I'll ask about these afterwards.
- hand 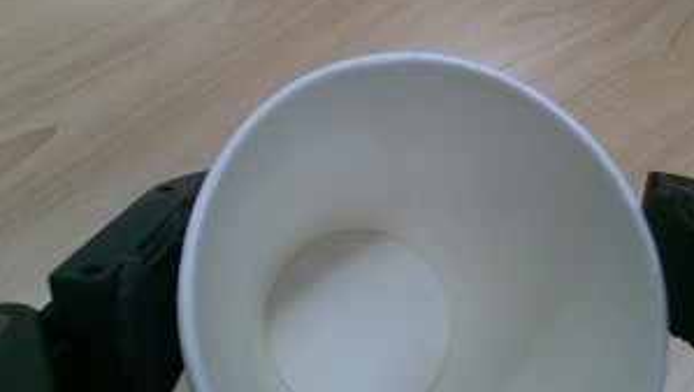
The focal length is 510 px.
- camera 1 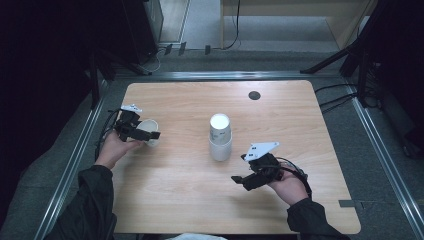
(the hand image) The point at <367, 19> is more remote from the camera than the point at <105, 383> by 11 centimeters.
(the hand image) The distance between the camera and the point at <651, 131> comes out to 18 centimeters.
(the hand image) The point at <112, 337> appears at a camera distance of 6 centimeters.
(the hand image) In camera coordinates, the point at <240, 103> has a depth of 16 centimeters.
